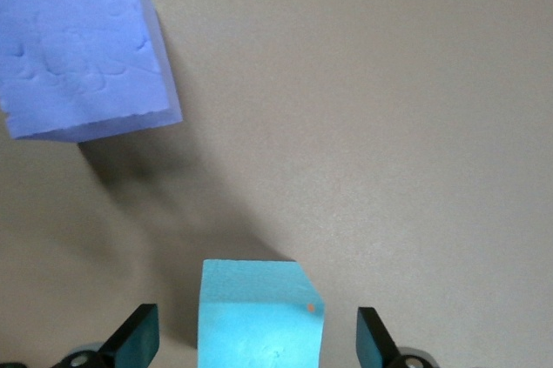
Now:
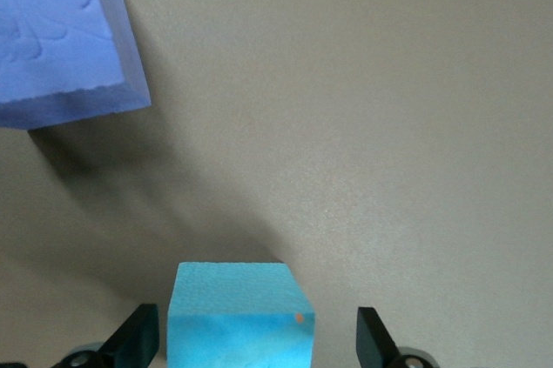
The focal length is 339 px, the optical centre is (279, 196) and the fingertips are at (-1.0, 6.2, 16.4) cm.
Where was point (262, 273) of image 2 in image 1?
[277, 270]
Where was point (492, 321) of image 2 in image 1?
[489, 320]
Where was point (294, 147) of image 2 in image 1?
[307, 158]
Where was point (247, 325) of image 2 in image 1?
[265, 314]
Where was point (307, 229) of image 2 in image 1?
[318, 231]
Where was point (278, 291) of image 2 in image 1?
[292, 285]
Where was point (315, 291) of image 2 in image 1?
[324, 287]
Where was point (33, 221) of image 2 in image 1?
[79, 220]
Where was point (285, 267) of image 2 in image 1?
[297, 265]
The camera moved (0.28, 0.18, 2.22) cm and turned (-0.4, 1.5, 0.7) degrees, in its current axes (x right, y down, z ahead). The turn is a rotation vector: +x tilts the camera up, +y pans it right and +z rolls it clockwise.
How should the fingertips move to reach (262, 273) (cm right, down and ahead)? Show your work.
In image 1: (277, 270)
Lens distortion: small
Corrected for the turn = (277, 270) rotated by (0.4, -1.5, -0.7) degrees = (269, 268)
Shift in x = 269 - 262 = 7 px, too small to triangulate
Estimated depth ≈ 17.3 cm
Right of the camera = (x - centre x) · depth / focal length = (262 - 279) · 17.3 / 339 = -0.9 cm
Down from the camera = (y - centre y) · depth / focal length = (273 - 196) · 17.3 / 339 = 3.9 cm
Offset = (right, down, depth) - fingertips = (-0.9, 3.9, 17.3) - (-1.0, 6.2, 16.4) = (0.1, -2.3, 0.9) cm
Would closing now pinch that exact spot? no
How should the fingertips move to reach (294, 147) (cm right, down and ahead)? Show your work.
In image 1: (307, 158)
Lens distortion: small
Corrected for the turn = (307, 158) rotated by (0.4, -1.5, -0.7) degrees = (298, 155)
Shift in y = 155 - 147 = 8 px, too small to triangulate
Estimated depth ≈ 18.5 cm
Right of the camera = (x - centre x) · depth / focal length = (294 - 279) · 18.5 / 339 = 0.8 cm
Down from the camera = (y - centre y) · depth / focal length = (147 - 196) · 18.5 / 339 = -2.7 cm
Offset = (right, down, depth) - fingertips = (0.8, -2.7, 18.5) - (-1.0, 6.2, 16.4) = (1.8, -8.9, 2.1) cm
Would closing now pinch that exact spot? no
